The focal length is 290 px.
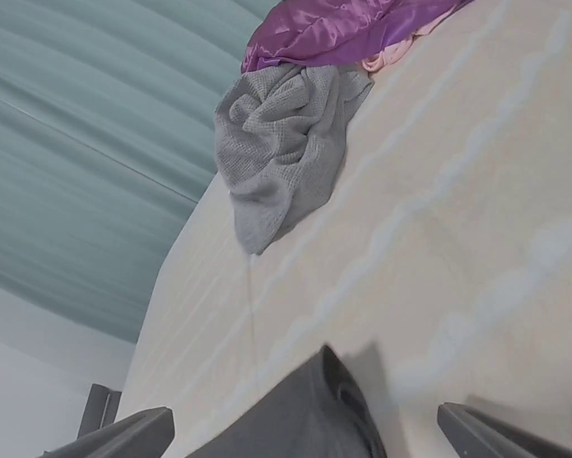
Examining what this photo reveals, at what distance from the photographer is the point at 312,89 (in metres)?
0.285

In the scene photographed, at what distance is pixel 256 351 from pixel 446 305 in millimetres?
165

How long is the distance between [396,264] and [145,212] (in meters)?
1.782

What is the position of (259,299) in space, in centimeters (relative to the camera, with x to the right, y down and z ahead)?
(-2.6, 6.7, 27.2)

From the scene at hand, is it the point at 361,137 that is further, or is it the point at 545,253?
the point at 361,137

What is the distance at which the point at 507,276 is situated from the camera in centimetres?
9.5

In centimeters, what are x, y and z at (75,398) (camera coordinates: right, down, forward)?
(-170.3, 127.6, 175.9)

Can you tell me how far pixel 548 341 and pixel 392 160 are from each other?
0.155 m

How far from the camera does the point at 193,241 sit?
2.791 feet

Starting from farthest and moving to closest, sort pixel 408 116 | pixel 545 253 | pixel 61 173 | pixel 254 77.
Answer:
1. pixel 61 173
2. pixel 254 77
3. pixel 408 116
4. pixel 545 253

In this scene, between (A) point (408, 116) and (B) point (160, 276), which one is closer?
(A) point (408, 116)

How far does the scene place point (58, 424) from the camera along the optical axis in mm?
1543

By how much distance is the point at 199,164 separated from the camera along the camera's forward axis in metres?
1.557

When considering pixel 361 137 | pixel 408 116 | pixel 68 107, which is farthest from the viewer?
pixel 68 107

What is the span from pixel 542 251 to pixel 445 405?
0.068 m

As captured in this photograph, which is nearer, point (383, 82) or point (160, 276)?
point (383, 82)

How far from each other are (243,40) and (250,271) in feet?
4.304

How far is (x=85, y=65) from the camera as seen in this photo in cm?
119.1

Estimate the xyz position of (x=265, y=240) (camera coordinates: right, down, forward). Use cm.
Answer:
(-2.1, 1.2, 29.7)

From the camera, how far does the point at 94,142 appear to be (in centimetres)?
141.4

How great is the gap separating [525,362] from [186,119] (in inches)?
62.65

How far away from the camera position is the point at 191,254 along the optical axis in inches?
30.68

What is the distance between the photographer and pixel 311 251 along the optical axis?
0.231m
